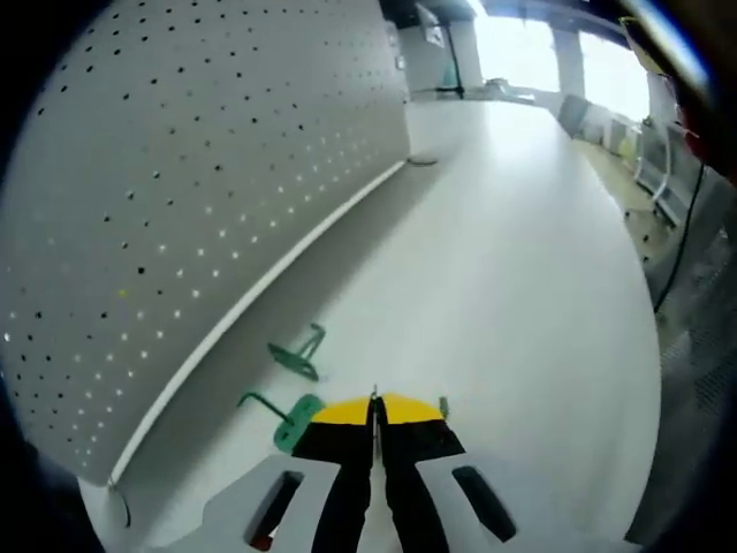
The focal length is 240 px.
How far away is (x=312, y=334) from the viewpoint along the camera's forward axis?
184 millimetres

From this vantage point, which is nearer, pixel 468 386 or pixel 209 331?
pixel 468 386

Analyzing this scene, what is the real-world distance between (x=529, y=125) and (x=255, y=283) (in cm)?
93.6

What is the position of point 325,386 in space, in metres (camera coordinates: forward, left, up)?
(0.151, 0.031, -0.070)

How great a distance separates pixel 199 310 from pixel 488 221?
11.86 inches

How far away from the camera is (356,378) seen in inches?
5.98

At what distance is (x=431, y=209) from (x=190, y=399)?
325mm

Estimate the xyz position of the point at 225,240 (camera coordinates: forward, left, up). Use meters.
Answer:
(0.188, 0.130, 0.037)

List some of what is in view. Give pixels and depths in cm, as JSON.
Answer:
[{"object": "smooth white counter", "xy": [519, 265], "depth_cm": 18.7}, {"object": "white perforated mounting panel", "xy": [197, 197], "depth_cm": 15.3}]

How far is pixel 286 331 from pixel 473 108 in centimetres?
128.1

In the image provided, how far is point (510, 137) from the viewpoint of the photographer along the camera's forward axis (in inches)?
18.56

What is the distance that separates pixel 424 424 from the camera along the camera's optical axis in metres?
0.076

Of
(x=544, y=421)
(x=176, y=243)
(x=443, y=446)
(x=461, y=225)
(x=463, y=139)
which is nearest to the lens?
(x=443, y=446)

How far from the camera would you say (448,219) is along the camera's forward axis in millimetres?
255

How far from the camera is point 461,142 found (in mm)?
469

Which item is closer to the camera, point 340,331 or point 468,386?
point 468,386

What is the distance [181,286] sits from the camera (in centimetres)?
16.0

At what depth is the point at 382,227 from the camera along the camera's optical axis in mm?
268
